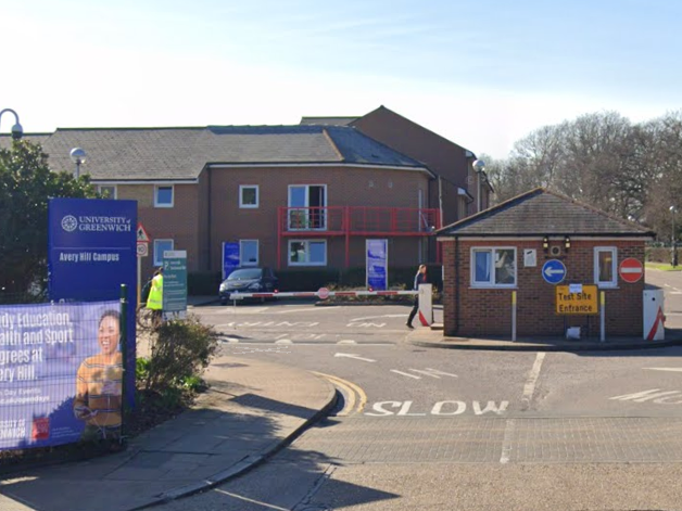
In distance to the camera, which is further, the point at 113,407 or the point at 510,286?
the point at 510,286

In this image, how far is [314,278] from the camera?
4242cm

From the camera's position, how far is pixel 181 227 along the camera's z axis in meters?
45.0

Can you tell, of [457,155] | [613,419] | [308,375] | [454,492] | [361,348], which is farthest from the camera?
[457,155]

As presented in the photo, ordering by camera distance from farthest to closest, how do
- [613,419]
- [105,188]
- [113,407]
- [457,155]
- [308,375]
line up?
[457,155]
[105,188]
[308,375]
[613,419]
[113,407]

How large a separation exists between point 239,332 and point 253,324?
2268mm

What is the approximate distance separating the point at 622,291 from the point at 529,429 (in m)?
11.1

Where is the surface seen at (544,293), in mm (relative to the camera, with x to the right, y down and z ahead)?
(5027, 938, 22501)

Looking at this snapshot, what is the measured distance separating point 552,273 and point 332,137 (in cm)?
2683

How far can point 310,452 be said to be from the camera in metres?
11.1

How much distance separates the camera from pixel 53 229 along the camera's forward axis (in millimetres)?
12120

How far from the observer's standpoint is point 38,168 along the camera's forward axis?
1376 centimetres

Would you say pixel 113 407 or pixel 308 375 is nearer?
pixel 113 407

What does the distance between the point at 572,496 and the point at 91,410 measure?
528cm

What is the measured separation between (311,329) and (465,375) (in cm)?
998

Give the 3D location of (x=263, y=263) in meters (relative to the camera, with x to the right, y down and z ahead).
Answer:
(-3.73, 0.38, 45.58)

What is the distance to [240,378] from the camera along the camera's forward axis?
16.9 meters

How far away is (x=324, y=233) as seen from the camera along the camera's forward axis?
4433 centimetres

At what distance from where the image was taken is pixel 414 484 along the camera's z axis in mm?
9201

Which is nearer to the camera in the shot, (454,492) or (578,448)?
(454,492)

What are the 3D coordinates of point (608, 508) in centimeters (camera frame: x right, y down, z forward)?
(236, 224, 797)

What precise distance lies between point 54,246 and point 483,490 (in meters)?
6.44

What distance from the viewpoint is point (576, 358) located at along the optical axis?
1951 cm
